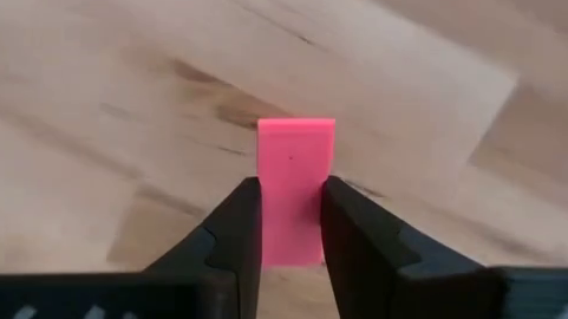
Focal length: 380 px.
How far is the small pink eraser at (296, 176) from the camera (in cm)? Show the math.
Physical span ~ 4.1 cm
Edge pixels: (296, 118), (296, 265)
Apparent span = 265 - 118 = 147 px
Depth = focal length * physical span / apparent span = 380 * 4.1 / 147 = 10.6 cm
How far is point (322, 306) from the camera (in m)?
0.150
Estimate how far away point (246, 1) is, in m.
0.125
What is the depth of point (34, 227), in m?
0.153
